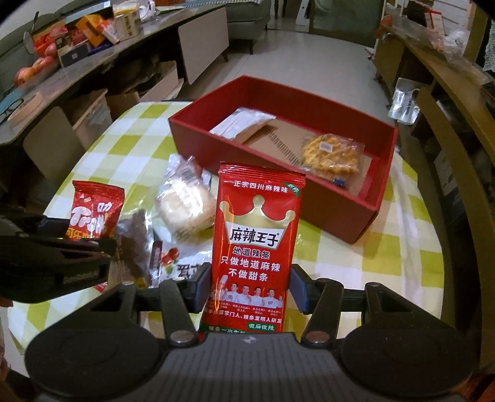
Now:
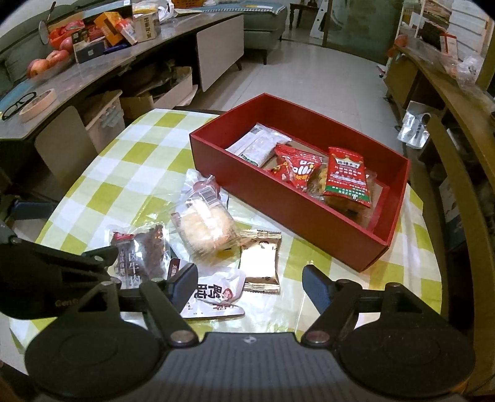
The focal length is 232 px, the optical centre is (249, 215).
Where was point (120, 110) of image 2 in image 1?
[106, 108]
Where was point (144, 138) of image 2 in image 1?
[129, 130]
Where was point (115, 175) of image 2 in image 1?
[102, 168]
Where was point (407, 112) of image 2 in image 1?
[397, 89]
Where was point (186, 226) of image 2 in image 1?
[166, 207]
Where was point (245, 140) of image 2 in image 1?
[226, 121]
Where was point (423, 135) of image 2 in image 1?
[414, 111]
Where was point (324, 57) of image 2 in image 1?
[311, 44]
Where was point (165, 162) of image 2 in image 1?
[150, 151]
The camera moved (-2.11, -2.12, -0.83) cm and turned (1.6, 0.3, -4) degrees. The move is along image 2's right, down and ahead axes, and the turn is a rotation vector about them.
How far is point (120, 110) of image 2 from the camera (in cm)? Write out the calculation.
Same point in image 1: (106, 108)
Lens distortion: too large to triangulate
Depth by eye ~ 49.3 cm
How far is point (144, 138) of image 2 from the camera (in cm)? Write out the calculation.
Same point in image 1: (129, 130)
Lens distortion: too large to triangulate
Depth by eye ~ 40.9 cm
